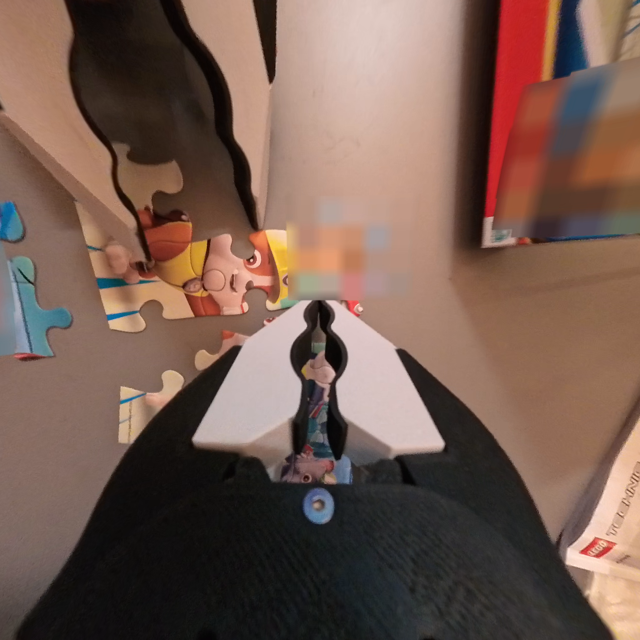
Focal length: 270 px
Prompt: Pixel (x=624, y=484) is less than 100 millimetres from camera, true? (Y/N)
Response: N

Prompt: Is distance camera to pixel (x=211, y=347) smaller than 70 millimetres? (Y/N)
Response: N

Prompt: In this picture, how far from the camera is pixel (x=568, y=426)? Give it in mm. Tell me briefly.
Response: Somewhere near 197 millimetres.

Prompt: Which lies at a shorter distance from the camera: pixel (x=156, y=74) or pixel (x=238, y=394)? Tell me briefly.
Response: Looks like pixel (x=238, y=394).

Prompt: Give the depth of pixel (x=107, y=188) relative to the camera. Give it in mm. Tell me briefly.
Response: Roughly 101 millimetres.

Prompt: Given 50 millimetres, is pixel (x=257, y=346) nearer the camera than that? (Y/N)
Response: N

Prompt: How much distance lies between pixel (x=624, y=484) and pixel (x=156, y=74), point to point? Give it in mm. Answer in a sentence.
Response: That's roughly 405 millimetres.

